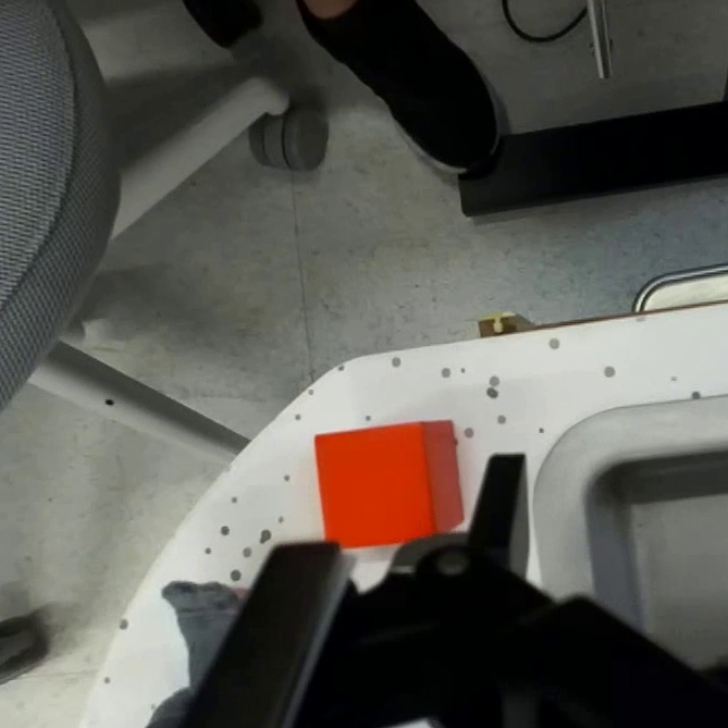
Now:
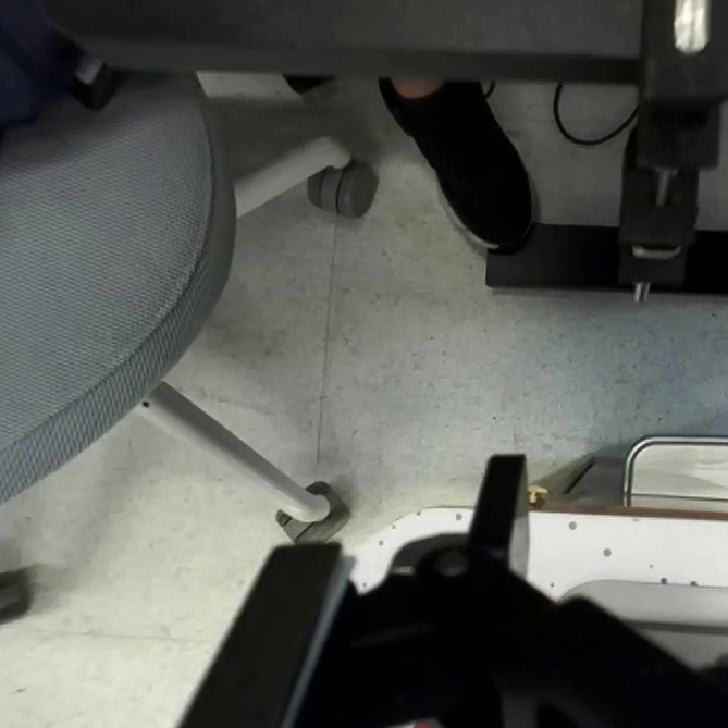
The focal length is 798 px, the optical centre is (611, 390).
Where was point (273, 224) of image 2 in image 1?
[224, 195]
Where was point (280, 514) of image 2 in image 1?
hidden
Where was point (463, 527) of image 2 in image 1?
[407, 373]
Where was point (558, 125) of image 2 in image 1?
[511, 26]
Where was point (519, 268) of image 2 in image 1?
[495, 188]
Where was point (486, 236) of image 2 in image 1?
[452, 160]
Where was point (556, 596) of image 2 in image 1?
[552, 444]
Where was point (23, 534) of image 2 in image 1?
[27, 576]
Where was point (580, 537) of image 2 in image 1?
[568, 357]
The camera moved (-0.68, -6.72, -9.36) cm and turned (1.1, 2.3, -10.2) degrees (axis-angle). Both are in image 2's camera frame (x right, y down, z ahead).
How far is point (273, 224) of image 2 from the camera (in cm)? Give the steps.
In image 1: (224, 195)
Lens distortion: small
Without the rotation = (224, 195) rotated by (-1.1, -2.3, 10.2) degrees = (226, 138)
Parallax in y = 138 - 224 = -86 px
Pixels from centre = 138 - 390 = -252 px
Depth = (focal length * move down - pixels from centre * move ahead) / parallax = (798 * (-6.72) - (-252) * (-9.36)) / (-86) = (-5362.56 - 2358.72) / (-86) = -7721.28 / (-86) = 89.8 cm
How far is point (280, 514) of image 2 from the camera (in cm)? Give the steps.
In image 1: hidden, so can't triangulate
Estimated depth ~ 85.9 cm
